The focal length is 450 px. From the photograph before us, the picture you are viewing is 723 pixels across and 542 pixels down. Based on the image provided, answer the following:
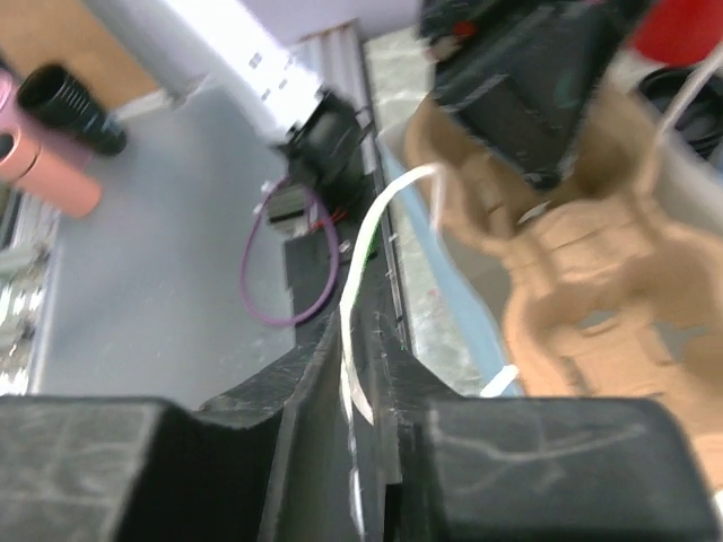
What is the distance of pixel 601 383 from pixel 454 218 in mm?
110

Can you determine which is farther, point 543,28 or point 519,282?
point 519,282

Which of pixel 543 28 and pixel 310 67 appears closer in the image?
pixel 543 28

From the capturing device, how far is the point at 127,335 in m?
0.565

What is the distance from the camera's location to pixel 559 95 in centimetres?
17.4

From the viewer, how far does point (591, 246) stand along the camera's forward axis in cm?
20.0

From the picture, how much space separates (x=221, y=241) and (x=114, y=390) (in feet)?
0.734

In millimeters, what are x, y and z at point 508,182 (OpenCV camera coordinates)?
(81, -50, 257)

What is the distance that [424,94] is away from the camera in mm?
590

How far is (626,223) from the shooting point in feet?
0.655

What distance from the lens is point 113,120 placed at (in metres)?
0.681

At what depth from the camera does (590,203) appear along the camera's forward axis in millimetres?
206

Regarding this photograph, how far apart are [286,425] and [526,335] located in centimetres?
14.6

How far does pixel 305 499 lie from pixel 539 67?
6.43 inches

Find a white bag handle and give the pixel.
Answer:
(367, 226)

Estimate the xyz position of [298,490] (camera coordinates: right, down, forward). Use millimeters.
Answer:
(-15, 46, 91)

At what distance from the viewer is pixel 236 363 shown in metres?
0.506
